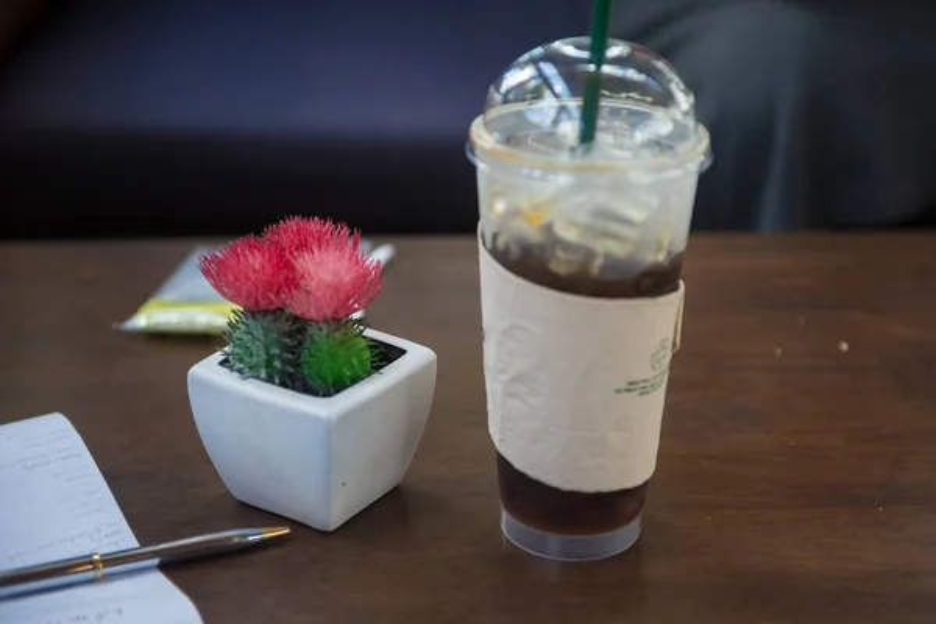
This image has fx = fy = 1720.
<question>Next: the yellow plastic wrapper @ 197,300 or the cactus plant @ 298,304, which is closer to the camera?
Options: the cactus plant | the yellow plastic wrapper</question>
<answer>the cactus plant</answer>
<question>Work out how far the surface at 657,209 is from the camera's viewpoint.
Options: 609 millimeters | 1053 millimeters</question>
<answer>609 millimeters</answer>
<question>Depth to the dome plastic lid @ 621,119, please.
Options: 1219 millimeters | 638 millimeters</question>
<answer>638 millimeters</answer>
<question>How far away does the surface at 568,431 sit from the point where this was shot?
Options: 1740 millimeters | 629 millimeters | 1047 millimeters</question>
<answer>629 millimeters</answer>
<question>Do you think the surface at 718,434 or the white ceramic pot @ 314,436 is closer to the camera?
Options: the white ceramic pot @ 314,436 | the surface at 718,434</question>
<answer>the white ceramic pot @ 314,436</answer>
<question>Which one's nearer, the surface at 148,372 or the silver pen barrel @ 186,549?
Options: the surface at 148,372 | the silver pen barrel @ 186,549</question>
<answer>the silver pen barrel @ 186,549</answer>
